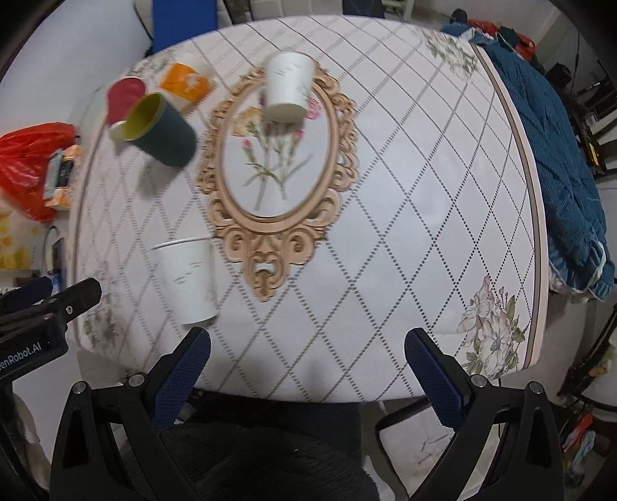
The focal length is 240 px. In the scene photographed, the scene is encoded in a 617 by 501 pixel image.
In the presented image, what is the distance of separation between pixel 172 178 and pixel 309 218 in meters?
0.206

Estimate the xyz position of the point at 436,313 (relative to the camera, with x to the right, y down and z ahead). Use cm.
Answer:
(15.7, 6.2, 25.1)

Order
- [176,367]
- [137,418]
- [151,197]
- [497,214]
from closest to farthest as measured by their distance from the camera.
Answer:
[137,418], [176,367], [497,214], [151,197]

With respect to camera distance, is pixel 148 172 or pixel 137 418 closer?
pixel 137 418

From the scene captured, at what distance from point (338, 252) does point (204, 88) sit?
1.058 ft

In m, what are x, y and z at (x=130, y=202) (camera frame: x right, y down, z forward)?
(-0.275, -0.094, 0.290)

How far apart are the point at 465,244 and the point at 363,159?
0.548 ft

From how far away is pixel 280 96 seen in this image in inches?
8.84

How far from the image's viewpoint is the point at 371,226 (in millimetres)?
262

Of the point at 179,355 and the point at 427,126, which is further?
the point at 427,126

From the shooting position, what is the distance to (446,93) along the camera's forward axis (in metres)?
0.260

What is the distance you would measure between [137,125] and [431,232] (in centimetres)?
38.9

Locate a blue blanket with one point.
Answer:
[555,162]

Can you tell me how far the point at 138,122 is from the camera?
0.665 ft

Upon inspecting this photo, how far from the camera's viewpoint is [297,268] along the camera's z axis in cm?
26.6

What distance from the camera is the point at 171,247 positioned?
208 millimetres

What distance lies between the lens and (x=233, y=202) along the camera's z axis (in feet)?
0.903

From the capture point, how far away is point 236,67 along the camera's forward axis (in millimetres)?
288
